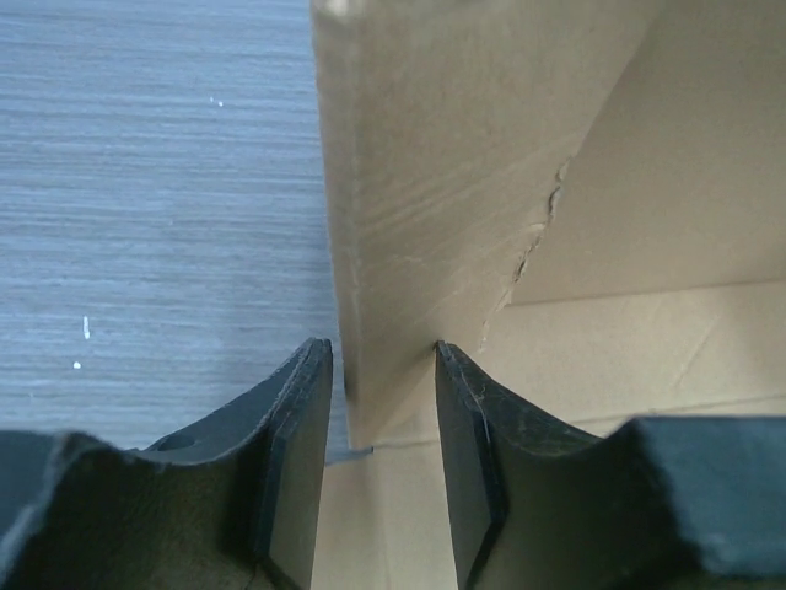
The cardboard at (640, 279): still ahead of the fingertips after they advance 0.13 metres in the direction they face? Format: JSON -> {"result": false}
is the cardboard at (640, 279) more right than the gripper fingers
Format: JSON -> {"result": true}
